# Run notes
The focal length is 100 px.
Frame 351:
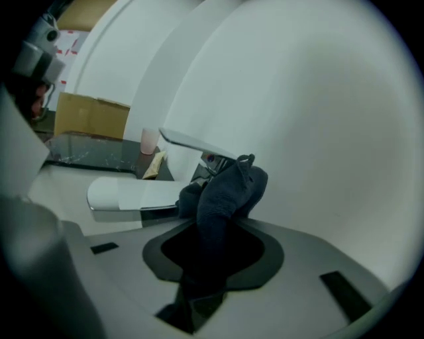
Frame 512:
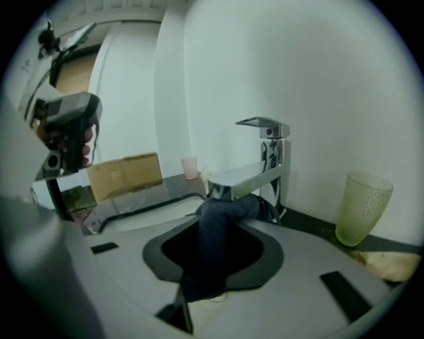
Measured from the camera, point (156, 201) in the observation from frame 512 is 278 millimeters away.
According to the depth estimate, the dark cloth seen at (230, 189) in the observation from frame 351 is 94 millimeters from the camera.
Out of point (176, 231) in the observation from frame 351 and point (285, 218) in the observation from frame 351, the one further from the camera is point (285, 218) in the observation from frame 351.
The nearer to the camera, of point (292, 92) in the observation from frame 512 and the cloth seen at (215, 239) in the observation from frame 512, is the cloth seen at (215, 239) in the observation from frame 512.
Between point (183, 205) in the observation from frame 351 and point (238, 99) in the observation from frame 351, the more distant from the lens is point (238, 99) in the observation from frame 351.
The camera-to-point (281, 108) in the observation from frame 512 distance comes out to 173 millimeters.
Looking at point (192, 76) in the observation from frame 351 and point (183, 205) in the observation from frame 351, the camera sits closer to point (183, 205) in the observation from frame 351.
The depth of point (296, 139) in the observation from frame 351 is 119 millimeters.
